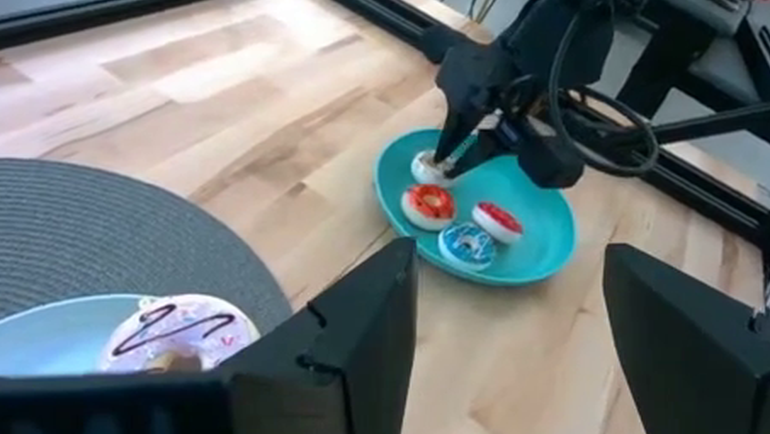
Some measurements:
I want to add a text label beside the pink-frosted donut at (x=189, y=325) on its side facing the gripper. Should it go to the left or right of the pink-frosted donut?
right
Reading the photo left to right like a line of English text, do you come to the pink-frosted donut before or after the photo's centre?
before
Moving the round teal plate at (x=529, y=259) the greatest distance sideways to touch a side border, which border, right or left, would it touch?
left
To get the round teal plate at (x=529, y=259) more centred, should the arm rotate the camera a bit right?
yes
